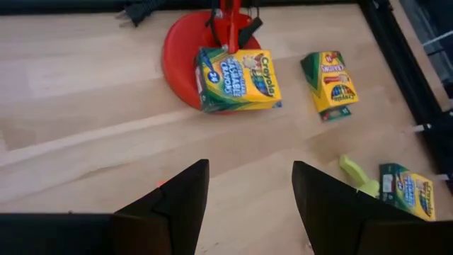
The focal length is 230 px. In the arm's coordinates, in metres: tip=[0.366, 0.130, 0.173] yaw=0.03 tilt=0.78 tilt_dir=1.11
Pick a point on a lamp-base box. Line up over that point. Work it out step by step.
Lamp-base box: pixel (237, 78)
Where the gripper would land: (172, 191)
Gap right in the picture ≈ 0.057 m
Gap up in the picture ≈ 0.131 m
Picture right, in the arm's axes = (cos(yaw), sin(yaw)) = (cos(0.03), sin(0.03)) = (1.000, 0.030)
Picture up, in the arm's axes = (-sin(yaw), cos(yaw)) = (-0.030, 1.000)
Move = gap right × picture right + gap up × picture up = 0.057 × (1.000, 0.030) + 0.131 × (-0.030, 1.000) = (0.053, 0.133) m
Goal = tip + move = (0.366, 0.130) + (0.053, 0.133) = (0.419, 0.263) m
Length of the move = √(0.053² + 0.133²) = 0.143 m
Already lined up (within 0.02 m)? 0.143 ≥ 0.02, so no
